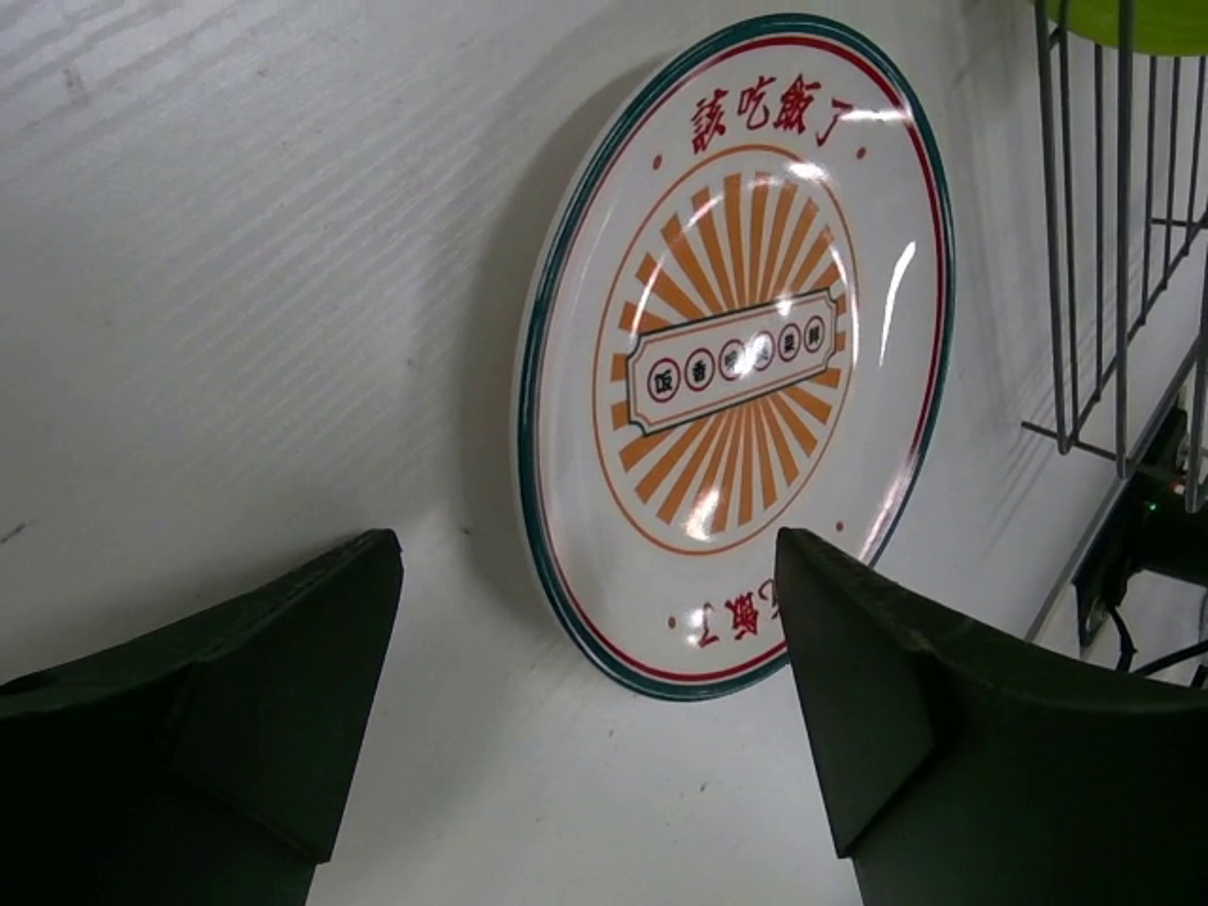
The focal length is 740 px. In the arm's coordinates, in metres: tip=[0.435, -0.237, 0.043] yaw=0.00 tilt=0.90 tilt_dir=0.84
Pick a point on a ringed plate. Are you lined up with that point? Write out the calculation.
Ringed plate: pixel (740, 325)
Going straight down, the gripper lands at: (547, 529)
Gap right in the picture ~ 0.071 m
Gap up in the picture ~ 0.038 m
Picture right, in the arm's axes = (cos(yaw), sin(yaw)) = (cos(0.00), sin(0.00)) = (1.000, 0.000)
Picture up, in the arm's axes = (-sin(yaw), cos(yaw)) = (0.000, 1.000)
Move = gap right * picture right + gap up * picture up = 0.071 * (1.000, 0.000) + 0.038 * (0.000, 1.000) = (0.071, 0.038) m
New position = tip + move = (0.435, -0.237) + (0.071, 0.038) = (0.506, -0.199) m
Length of the move = sqrt(0.071**2 + 0.038**2) = 0.081 m
Lined up (within 0.02 m)? 0.081 >= 0.02, so no
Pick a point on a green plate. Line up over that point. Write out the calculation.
Green plate: pixel (1159, 36)
Going straight down, the gripper lands at: (547, 529)
Gap right in the picture ~ 0.208 m
Gap up in the picture ~ 0.121 m
Picture right, in the arm's axes = (cos(yaw), sin(yaw)) = (cos(0.00), sin(0.00)) = (1.000, 0.000)
Picture up, in the arm's axes = (-sin(yaw), cos(yaw)) = (0.000, 1.000)
Move = gap right * picture right + gap up * picture up = 0.208 * (1.000, 0.000) + 0.121 * (0.000, 1.000) = (0.208, 0.121) m
New position = tip + move = (0.435, -0.237) + (0.208, 0.121) = (0.643, -0.116) m
Length of the move = sqrt(0.208**2 + 0.121**2) = 0.241 m
Already lined up (within 0.02 m)? 0.241 >= 0.02, so no
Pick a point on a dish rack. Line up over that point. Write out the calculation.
Dish rack: pixel (1152, 146)
Going straight down, the gripper lands at: (547, 529)
Gap right in the picture ~ 0.397 m
Gap up in the picture ~ 0.112 m
Picture right, in the arm's axes = (cos(yaw), sin(yaw)) = (cos(0.00), sin(0.00)) = (1.000, 0.000)
Picture up, in the arm's axes = (-sin(yaw), cos(yaw)) = (0.000, 1.000)
Move = gap right * picture right + gap up * picture up = 0.397 * (1.000, 0.000) + 0.112 * (0.000, 1.000) = (0.397, 0.112) m
New position = tip + move = (0.435, -0.237) + (0.397, 0.112) = (0.832, -0.125) m
Length of the move = sqrt(0.397**2 + 0.112**2) = 0.412 m
Already lined up (within 0.02 m)? 0.412 >= 0.02, so no
